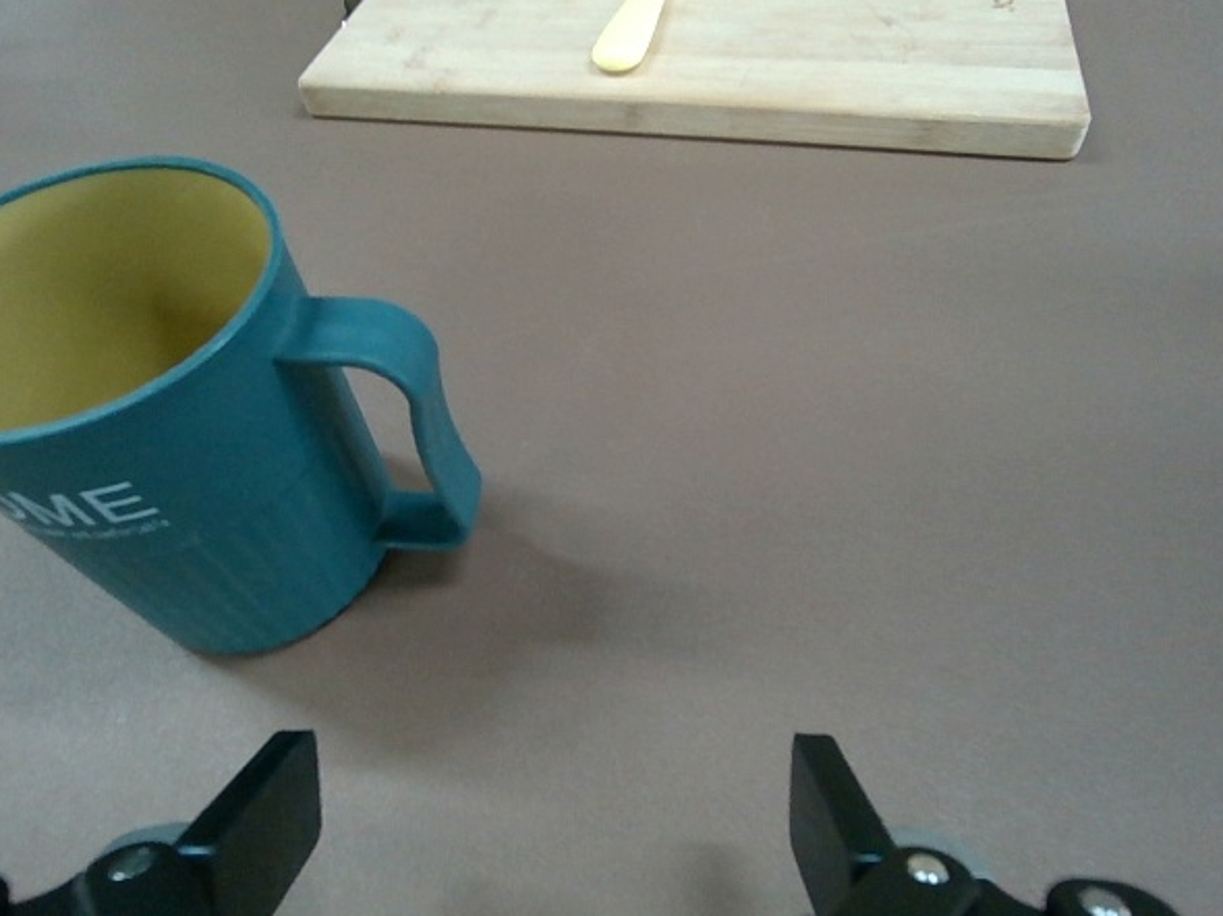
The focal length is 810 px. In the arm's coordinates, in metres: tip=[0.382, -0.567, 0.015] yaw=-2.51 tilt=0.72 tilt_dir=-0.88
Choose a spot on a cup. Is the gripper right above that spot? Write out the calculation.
Cup: pixel (146, 401)
Where the gripper would land: (568, 811)
Gap right in the picture: about -0.065 m
Gap up in the picture: about 0.047 m
Picture right, in the arm's axes = (cos(yaw), sin(yaw)) = (cos(-2.51), sin(-2.51)) = (-0.807, -0.590)
Picture up, in the arm's axes = (-sin(yaw), cos(yaw)) = (0.590, -0.807)
Move = gap right * picture right + gap up * picture up = -0.065 * (-0.807, -0.590) + 0.047 * (0.590, -0.807) = (0.080, 0.000) m
New position = tip + move = (0.382, -0.567) + (0.080, 0.000) = (0.462, -0.567) m
Length of the move = sqrt(0.080^2 + 0.000^2) = 0.080 m
Lined up (within 0.02 m)? 0.080 >= 0.02, so no
